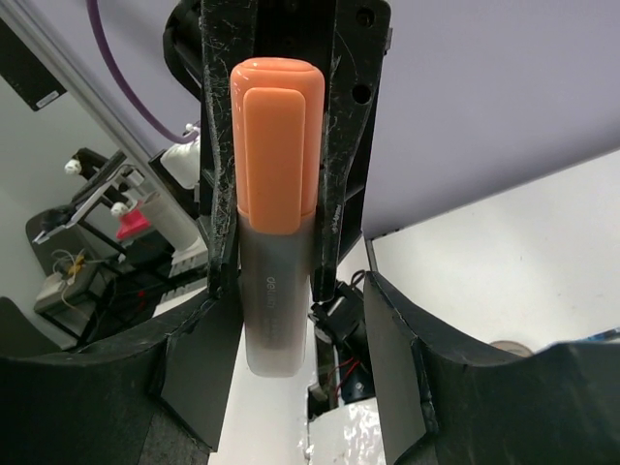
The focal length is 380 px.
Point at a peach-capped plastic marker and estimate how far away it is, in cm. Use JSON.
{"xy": [276, 92], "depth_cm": 9.2}
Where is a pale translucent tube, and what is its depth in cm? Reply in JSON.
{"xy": [276, 262], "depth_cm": 11.9}
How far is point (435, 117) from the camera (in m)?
0.718
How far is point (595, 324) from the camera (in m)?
0.518
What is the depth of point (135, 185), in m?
0.941
